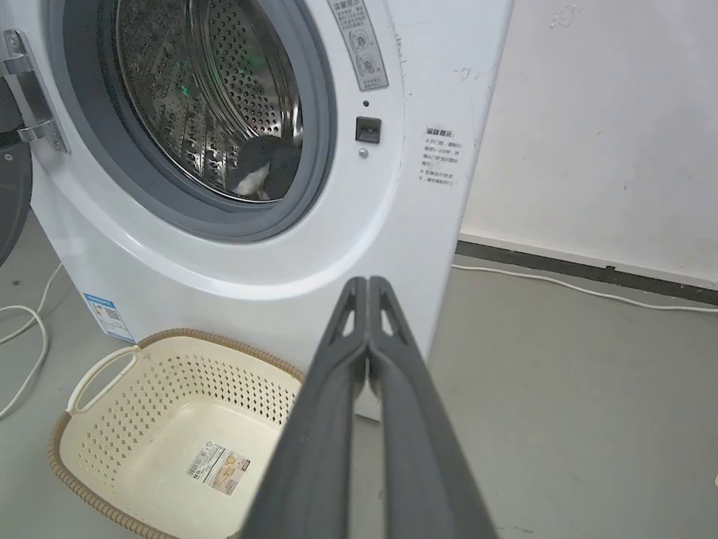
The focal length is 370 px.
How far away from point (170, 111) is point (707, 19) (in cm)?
90.5

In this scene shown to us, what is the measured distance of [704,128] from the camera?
2.320 ft

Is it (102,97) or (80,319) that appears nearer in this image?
(102,97)

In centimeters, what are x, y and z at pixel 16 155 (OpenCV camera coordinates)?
(-41.7, -13.9, 44.5)

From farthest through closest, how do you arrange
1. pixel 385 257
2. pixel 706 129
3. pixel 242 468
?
pixel 706 129, pixel 242 468, pixel 385 257

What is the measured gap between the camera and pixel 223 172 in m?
0.580

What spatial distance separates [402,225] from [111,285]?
0.506 metres

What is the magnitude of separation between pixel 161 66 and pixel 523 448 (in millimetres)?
797

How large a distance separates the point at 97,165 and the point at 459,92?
46.9 cm

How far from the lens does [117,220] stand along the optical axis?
536 millimetres

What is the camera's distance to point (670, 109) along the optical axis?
0.708 m

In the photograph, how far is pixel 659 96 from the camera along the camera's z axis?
704mm

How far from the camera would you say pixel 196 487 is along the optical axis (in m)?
0.515

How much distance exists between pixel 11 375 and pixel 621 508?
42.85 inches

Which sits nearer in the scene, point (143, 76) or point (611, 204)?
point (143, 76)

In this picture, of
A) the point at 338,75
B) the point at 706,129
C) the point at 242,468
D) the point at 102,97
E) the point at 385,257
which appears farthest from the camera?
the point at 706,129

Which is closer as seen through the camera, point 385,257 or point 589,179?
point 385,257

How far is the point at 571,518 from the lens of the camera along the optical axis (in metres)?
0.505

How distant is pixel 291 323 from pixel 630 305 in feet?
2.760

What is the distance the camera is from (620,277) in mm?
900

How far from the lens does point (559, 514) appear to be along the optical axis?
19.99 inches

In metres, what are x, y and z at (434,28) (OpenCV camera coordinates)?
(0.056, -0.178, 0.279)

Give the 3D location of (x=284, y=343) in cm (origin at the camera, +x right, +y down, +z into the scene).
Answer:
(-10.9, 10.9, 53.4)
